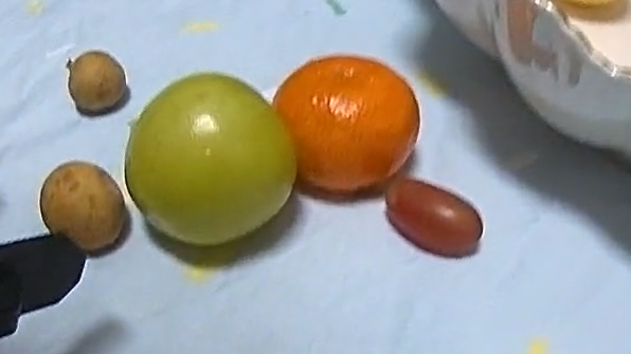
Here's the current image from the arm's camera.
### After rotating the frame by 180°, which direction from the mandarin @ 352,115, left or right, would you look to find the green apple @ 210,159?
right

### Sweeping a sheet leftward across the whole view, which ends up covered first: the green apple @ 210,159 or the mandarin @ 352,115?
the mandarin

